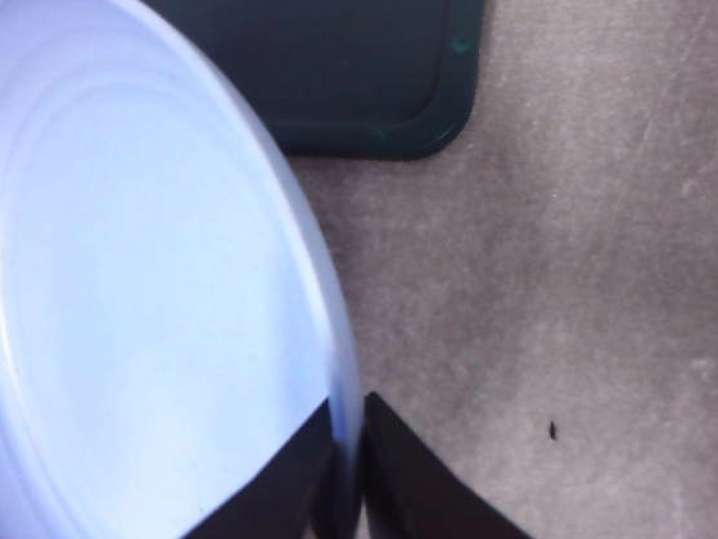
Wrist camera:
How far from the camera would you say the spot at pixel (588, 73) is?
0.200 m.

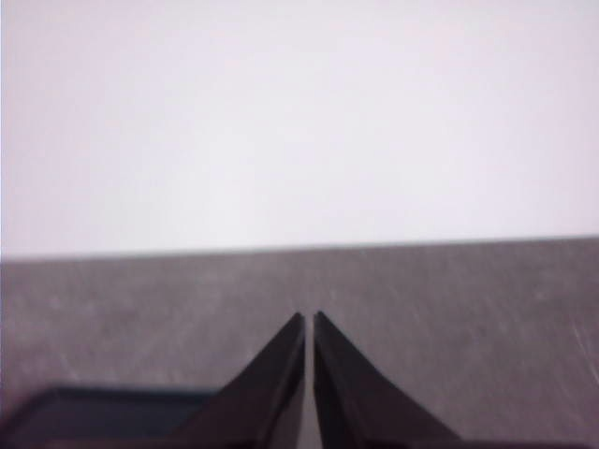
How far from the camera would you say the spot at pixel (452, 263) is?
0.653 m.

